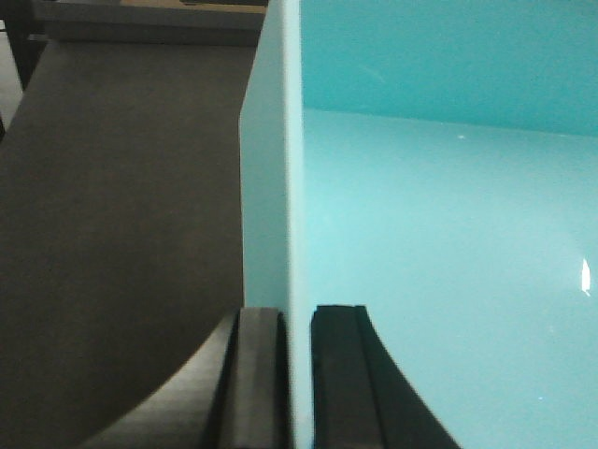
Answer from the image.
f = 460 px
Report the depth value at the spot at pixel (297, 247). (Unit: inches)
4.3 inches
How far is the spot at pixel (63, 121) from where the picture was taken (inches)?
29.9 inches
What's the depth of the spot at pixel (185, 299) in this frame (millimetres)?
553 millimetres
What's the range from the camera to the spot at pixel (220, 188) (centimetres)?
70.2 centimetres
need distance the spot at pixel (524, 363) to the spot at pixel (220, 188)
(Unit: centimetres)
53.6 centimetres
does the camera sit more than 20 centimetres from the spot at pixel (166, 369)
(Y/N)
Y
